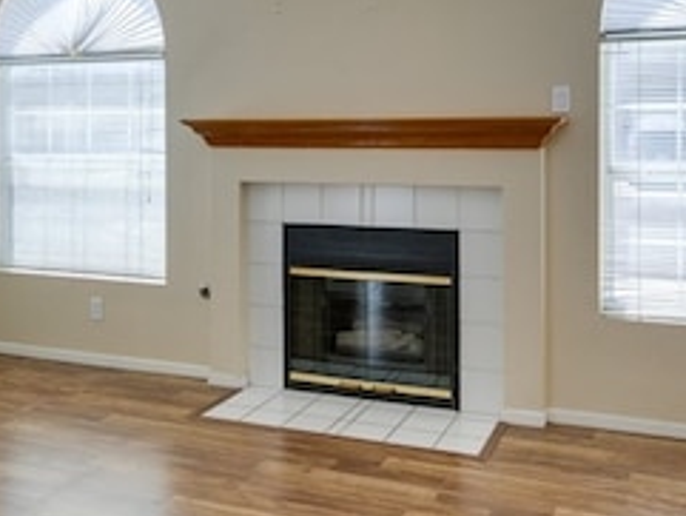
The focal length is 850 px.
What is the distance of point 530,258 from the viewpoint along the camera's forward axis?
3.80 metres

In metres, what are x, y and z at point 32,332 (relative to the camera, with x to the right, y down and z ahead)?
(-1.79, 0.40, 5.07)

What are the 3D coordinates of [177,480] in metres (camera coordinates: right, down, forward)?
(-0.62, 0.81, 3.37)

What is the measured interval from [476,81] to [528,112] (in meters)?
0.28

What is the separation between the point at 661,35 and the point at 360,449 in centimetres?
216

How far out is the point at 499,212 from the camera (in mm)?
3883

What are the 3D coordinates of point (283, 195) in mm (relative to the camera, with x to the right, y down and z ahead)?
(-303, -331, 4330)

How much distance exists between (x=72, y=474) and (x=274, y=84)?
2016 mm

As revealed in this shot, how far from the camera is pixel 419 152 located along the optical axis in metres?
3.92

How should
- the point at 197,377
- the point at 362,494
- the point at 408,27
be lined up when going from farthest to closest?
the point at 197,377
the point at 408,27
the point at 362,494

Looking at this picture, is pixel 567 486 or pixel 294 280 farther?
pixel 294 280

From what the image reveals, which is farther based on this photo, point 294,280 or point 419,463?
point 294,280

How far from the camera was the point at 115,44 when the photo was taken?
15.2 feet

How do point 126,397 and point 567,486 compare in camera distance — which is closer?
point 567,486

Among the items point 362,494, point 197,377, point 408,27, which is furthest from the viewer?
point 197,377

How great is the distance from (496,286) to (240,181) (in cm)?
139

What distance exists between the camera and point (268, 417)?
159 inches

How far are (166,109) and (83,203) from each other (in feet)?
2.52

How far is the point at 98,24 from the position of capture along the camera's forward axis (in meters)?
4.66

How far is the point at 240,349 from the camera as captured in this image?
4486 millimetres

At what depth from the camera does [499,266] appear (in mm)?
3924

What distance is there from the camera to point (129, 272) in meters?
4.80

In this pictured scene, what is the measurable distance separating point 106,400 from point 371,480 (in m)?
1.57
